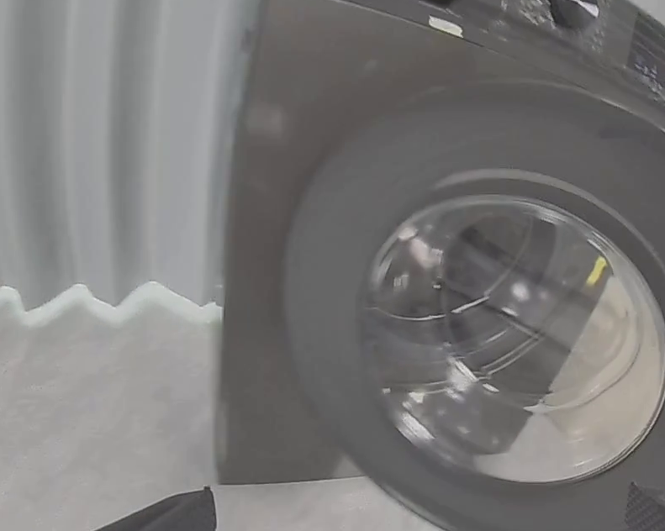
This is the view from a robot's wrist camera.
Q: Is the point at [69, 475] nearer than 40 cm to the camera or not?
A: no
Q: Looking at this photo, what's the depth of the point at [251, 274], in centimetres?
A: I'd say 48 cm.
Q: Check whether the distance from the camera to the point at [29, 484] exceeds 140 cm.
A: no
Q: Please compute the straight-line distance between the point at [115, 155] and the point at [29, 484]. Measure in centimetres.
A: It comes to 62 cm.
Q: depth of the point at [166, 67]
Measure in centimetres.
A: 80 cm from the camera.
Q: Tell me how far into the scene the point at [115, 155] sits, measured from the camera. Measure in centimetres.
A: Somewhere near 85 cm.
